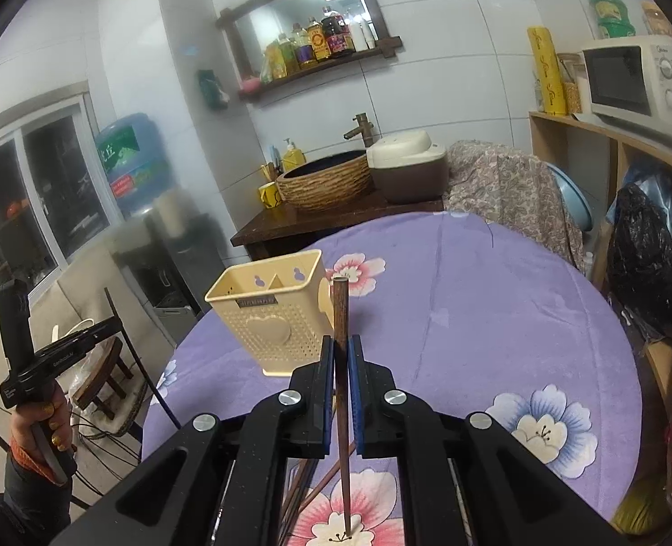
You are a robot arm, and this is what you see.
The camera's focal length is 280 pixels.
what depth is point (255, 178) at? 122.7 centimetres.
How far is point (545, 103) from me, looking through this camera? 66.9 centimetres.
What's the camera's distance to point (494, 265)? 42.5 centimetres.
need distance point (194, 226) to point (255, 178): 41.6 centimetres.
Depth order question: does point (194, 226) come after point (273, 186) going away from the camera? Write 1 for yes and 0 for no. 0
